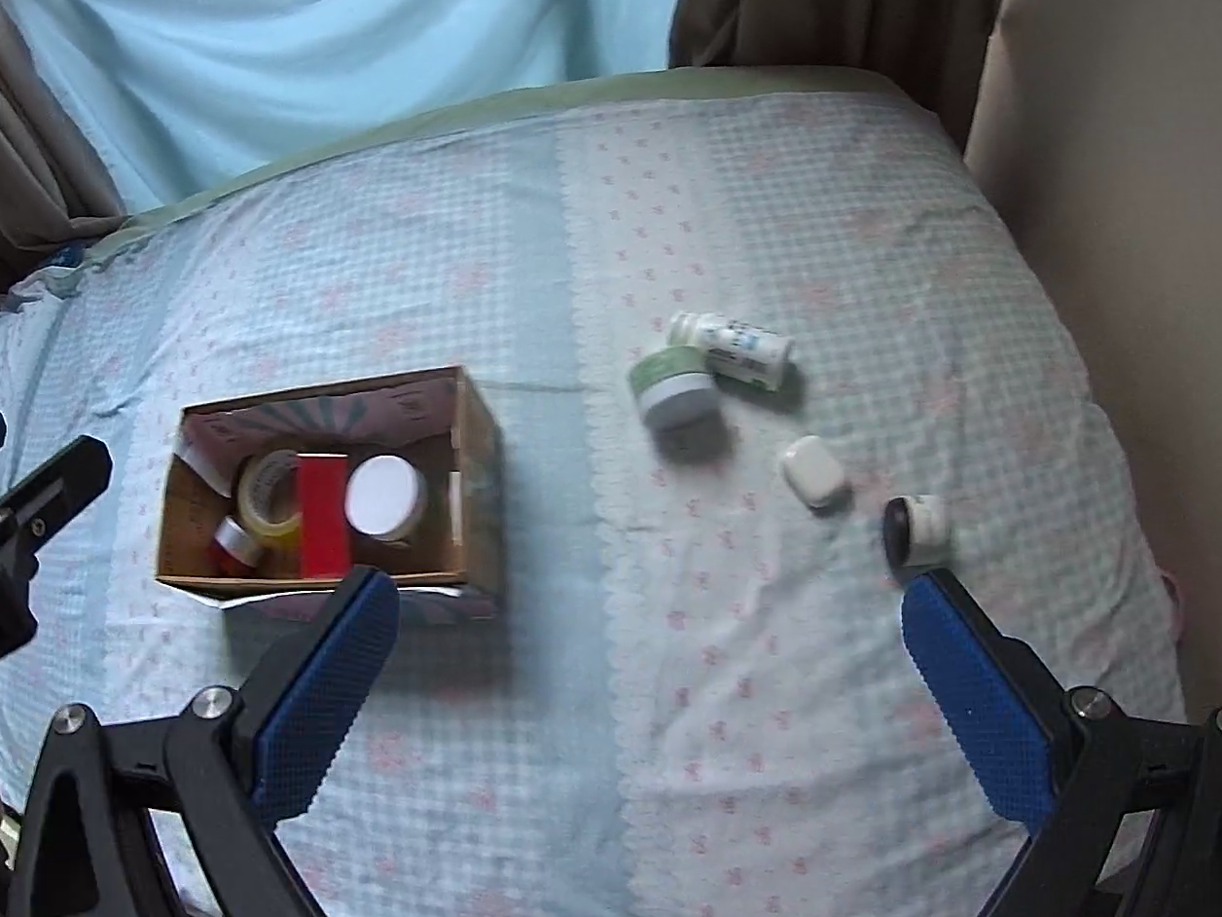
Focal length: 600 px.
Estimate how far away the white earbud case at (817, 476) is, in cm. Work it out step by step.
True size ≈ 5.6 cm
Edges: (793, 444), (834, 499)
Size in the image = √((834 - 793)² + (499 - 444)²) = 69 px
Depth = focal length · true size / size in the image = 600 · 5.6 / 69 = 48.7 cm
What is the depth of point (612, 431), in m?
0.515
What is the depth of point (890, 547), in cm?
42.5
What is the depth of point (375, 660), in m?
0.098
